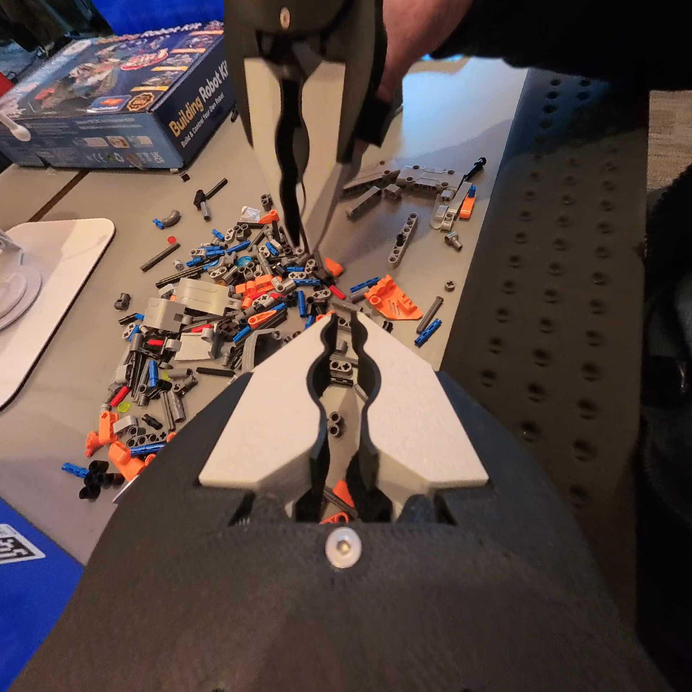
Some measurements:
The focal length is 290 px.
Seen from the camera, the spot at <126, 255> lies at a depth of 29.9 cm.
From the spot at <292, 182> to the spot at <231, 43> it is 7.2 cm.
The z-distance from the camera to the spot at <647, 606> is 12.8 cm.
Between the spot at <55, 61> and the spot at <350, 384>, the lens is nearest to the spot at <350, 384>.
The spot at <154, 265> has a depth from the camera of 28.4 cm.
The spot at <350, 384> and the spot at <55, 61> are 67.3 cm apart.
The spot at <126, 255> and the spot at <154, 265> sit about 4.5 cm from each other.
